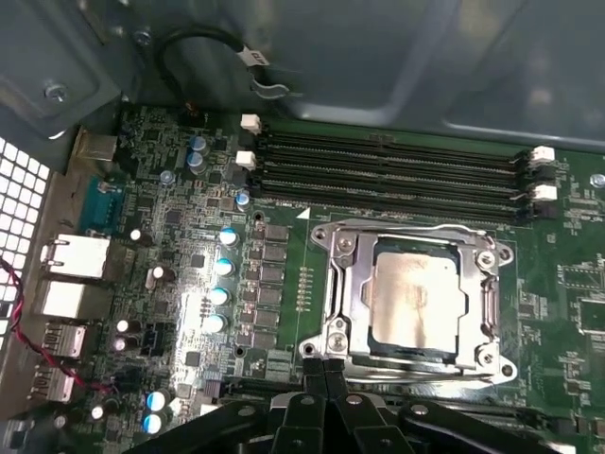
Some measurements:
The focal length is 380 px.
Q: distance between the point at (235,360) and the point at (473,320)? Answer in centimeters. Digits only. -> 11.2
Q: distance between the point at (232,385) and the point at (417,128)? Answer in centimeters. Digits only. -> 15.9
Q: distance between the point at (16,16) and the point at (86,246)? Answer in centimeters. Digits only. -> 8.5
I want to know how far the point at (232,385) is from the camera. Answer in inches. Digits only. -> 6.3
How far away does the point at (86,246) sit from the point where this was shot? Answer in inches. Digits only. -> 6.1
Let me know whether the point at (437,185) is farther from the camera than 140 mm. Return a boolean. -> true
